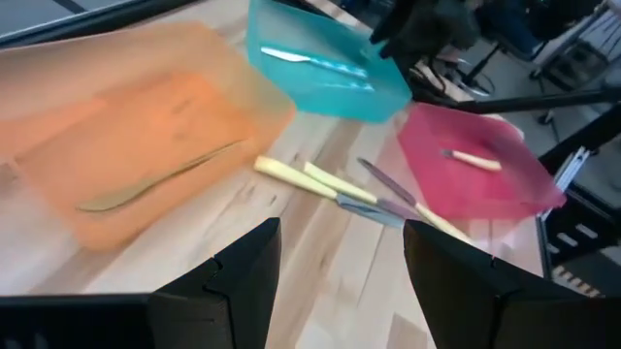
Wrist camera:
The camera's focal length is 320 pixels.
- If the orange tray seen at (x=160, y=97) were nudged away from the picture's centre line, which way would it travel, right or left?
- Left.
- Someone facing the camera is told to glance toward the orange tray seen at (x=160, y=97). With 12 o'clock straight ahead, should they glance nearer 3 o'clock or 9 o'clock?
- 3 o'clock.
